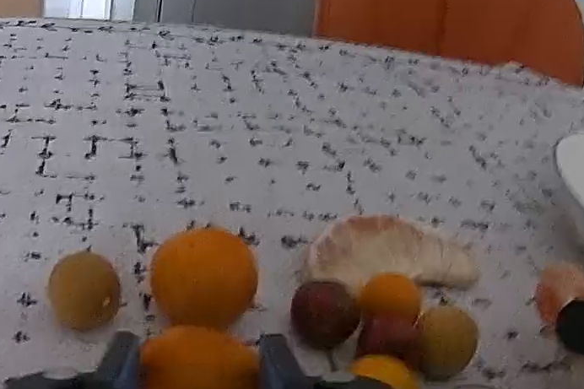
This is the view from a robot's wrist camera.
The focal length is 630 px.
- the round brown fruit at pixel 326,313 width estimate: 2.4 centimetres
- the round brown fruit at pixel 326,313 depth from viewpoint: 21.6 centimetres
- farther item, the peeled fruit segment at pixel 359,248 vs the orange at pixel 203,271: the peeled fruit segment
